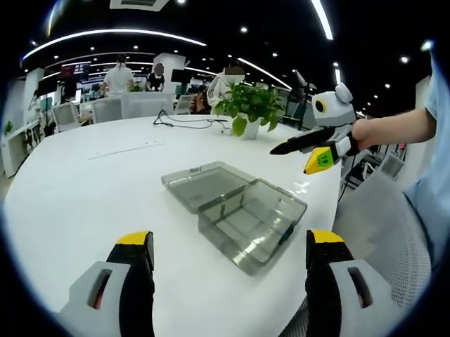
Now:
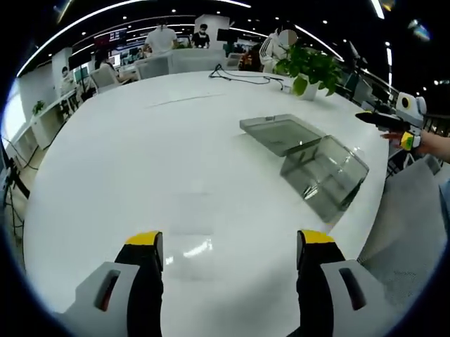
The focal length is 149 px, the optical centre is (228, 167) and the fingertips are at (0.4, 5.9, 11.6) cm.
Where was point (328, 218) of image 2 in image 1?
[255, 270]
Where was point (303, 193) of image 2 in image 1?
[224, 248]
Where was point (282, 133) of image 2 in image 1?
[206, 185]
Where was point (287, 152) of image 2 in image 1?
[200, 209]
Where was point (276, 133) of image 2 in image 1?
[199, 186]
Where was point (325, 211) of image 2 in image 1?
[251, 263]
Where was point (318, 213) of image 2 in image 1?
[243, 267]
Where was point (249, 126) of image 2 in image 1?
[170, 182]
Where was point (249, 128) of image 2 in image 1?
[171, 183]
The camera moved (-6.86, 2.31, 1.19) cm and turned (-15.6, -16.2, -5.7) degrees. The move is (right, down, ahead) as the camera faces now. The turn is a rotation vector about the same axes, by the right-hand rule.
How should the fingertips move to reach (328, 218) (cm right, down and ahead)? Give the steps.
Same point in image 1: (255, 270)
Lens distortion: too large to triangulate
Estimated depth ≈ 16.4 cm
Right of the camera ≈ 13.8 cm
Down from the camera ≈ 7.1 cm
From the fingertips = (right, down, depth) - fingertips = (13.8, 7.1, 16.4) - (0.4, 5.9, 11.6) = (13.4, 1.2, 4.8) cm
Would the fingertips close on that exact spot? no
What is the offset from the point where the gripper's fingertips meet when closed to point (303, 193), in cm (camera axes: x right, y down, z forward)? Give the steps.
Same point in image 1: (224, 248)
Lens distortion: too large to triangulate
Estimated depth ≈ 19.2 cm
Right of the camera ≈ 10.7 cm
Down from the camera ≈ 3.7 cm
From the fingertips = (right, down, depth) - fingertips = (10.7, 3.7, 19.2) - (0.4, 5.9, 11.6) = (10.3, -2.2, 7.6) cm
Would the fingertips close on that exact spot? no
